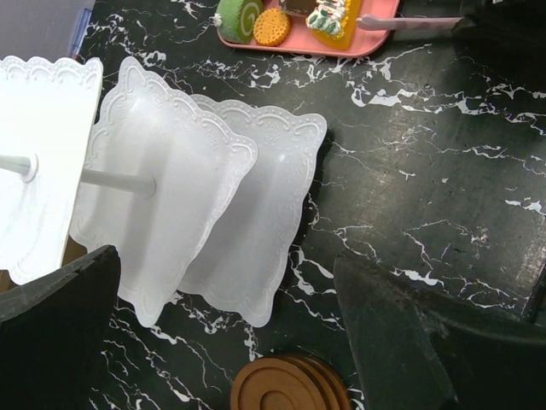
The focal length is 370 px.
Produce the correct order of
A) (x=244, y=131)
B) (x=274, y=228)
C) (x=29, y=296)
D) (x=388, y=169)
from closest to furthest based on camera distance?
(x=29, y=296), (x=388, y=169), (x=274, y=228), (x=244, y=131)

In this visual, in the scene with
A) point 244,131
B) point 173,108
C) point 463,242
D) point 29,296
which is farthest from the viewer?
point 244,131

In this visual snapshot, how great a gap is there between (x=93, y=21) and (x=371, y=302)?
26.93 inches

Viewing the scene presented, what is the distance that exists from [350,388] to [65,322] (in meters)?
0.365

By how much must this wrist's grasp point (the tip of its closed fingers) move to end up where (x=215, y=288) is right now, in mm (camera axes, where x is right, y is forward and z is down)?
(-52, 300, 83)

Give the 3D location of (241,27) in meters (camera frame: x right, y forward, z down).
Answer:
(-0.040, 0.446, -0.215)

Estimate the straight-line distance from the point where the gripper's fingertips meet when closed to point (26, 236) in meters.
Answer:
0.170

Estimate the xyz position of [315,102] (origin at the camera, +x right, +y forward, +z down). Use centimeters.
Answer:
(4.8, 43.6, -11.9)

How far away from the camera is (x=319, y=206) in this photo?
42.3cm

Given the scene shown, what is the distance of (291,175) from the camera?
1.404 ft

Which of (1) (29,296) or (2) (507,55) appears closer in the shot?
(1) (29,296)

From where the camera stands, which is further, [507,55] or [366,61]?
[366,61]

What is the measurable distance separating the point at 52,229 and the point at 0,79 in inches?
5.25

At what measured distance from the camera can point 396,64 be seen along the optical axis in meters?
0.406

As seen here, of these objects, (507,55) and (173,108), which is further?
(507,55)

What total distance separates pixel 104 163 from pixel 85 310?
0.310 m

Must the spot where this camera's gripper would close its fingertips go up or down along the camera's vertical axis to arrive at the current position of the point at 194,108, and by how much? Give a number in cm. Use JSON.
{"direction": "up", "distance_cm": 10.4}

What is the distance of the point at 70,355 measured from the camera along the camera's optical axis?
9.7 centimetres

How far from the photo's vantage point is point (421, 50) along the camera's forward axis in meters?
0.398

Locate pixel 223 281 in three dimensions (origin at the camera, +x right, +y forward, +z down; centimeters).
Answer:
(-6.1, 44.6, 9.3)

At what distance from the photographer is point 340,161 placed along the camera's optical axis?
0.419 meters

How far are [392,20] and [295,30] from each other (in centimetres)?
11.9

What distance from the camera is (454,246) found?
1.217ft

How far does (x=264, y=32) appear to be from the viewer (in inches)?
17.79

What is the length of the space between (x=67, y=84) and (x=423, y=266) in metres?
0.347

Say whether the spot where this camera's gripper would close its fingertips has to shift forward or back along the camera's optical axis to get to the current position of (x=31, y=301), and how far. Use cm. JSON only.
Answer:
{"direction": "back", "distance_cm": 6.7}

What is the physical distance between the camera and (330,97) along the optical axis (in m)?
0.430
